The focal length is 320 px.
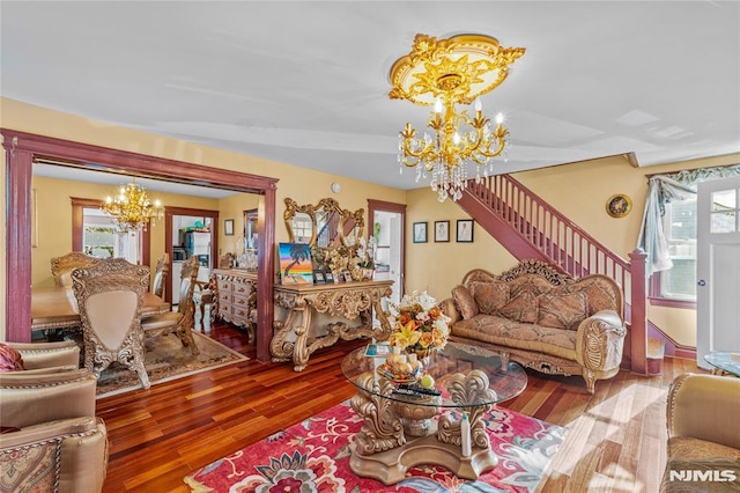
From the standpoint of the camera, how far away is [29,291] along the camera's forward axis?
2.34 meters

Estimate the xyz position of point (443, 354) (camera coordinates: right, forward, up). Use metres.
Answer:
(0.61, 2.64, -0.90)

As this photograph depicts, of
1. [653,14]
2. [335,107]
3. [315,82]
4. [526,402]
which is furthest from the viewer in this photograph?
[526,402]

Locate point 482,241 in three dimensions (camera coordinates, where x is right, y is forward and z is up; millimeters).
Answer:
(1782, 5016, 82)

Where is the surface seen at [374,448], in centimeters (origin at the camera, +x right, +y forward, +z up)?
(2, 190, -121)

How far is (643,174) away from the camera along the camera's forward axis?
404cm

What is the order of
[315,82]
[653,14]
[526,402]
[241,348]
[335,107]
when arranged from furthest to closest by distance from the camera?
[241,348]
[526,402]
[335,107]
[315,82]
[653,14]

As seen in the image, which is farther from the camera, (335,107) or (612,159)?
(612,159)

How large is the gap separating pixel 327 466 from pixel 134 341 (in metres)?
2.27

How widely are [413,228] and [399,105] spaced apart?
11.9 ft

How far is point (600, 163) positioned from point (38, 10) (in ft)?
18.0

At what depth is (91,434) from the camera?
135cm

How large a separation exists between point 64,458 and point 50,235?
17.4 feet

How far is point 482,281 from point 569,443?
7.51 ft

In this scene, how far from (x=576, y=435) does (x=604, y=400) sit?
2.55 feet

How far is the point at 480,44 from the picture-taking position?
1.57 m

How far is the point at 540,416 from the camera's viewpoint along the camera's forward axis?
2.56m

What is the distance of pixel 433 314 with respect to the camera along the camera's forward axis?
205 centimetres

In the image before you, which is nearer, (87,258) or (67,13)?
(67,13)

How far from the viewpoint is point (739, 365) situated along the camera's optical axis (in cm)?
205

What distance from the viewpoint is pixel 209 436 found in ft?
7.35

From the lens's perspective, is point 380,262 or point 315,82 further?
point 380,262

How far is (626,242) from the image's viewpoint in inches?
165
